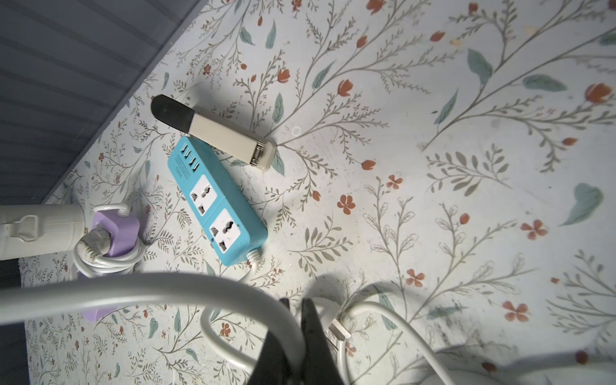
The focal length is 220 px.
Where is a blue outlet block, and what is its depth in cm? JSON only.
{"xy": [236, 231], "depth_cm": 22.7}
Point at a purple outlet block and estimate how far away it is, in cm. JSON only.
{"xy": [123, 226], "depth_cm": 30.2}
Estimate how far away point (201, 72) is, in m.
0.302
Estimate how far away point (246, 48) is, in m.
0.267
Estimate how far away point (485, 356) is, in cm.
15.6
